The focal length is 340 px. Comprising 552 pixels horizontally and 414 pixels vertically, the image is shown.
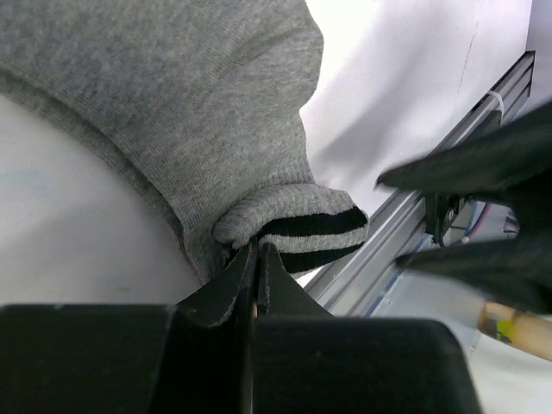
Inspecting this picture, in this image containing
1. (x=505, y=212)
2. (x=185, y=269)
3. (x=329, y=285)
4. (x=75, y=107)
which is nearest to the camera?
(x=75, y=107)

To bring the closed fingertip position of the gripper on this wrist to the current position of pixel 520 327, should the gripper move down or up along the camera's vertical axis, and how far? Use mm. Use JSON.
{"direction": "down", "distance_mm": 200}

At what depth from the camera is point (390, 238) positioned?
0.278 meters

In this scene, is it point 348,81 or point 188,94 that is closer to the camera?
point 188,94

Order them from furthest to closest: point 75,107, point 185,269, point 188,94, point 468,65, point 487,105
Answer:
1. point 487,105
2. point 468,65
3. point 185,269
4. point 188,94
5. point 75,107

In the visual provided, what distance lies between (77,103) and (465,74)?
352 millimetres

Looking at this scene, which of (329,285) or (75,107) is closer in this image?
(75,107)

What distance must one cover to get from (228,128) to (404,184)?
7.6 cm

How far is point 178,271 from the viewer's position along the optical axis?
0.141 metres

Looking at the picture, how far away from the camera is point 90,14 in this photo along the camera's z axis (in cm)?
9.4

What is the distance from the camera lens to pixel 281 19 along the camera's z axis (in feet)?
0.443

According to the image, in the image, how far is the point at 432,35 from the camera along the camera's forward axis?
259mm

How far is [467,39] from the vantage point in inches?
12.37

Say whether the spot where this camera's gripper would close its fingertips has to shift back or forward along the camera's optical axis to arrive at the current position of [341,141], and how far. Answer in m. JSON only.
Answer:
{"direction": "forward", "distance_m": 0.054}

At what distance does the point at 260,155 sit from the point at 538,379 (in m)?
0.763

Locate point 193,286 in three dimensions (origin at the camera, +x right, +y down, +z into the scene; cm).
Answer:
(-3.6, 3.4, 14.8)

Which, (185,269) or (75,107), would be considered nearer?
(75,107)

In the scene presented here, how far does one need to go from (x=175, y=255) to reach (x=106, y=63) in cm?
7.4

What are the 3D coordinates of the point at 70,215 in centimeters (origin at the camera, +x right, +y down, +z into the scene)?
(-6.5, 0.2, 10.6)

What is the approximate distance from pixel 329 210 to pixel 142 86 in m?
0.097

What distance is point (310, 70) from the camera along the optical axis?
0.145 metres

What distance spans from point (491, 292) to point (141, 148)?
0.147m

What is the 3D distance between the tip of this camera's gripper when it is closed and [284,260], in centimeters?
1.3

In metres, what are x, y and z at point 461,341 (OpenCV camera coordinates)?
(0.328, 0.232, 0.588)

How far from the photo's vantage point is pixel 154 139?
11.6 cm

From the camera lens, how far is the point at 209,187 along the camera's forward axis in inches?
5.11

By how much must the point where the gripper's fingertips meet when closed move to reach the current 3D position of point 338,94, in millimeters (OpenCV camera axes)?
(42, -83, 41)
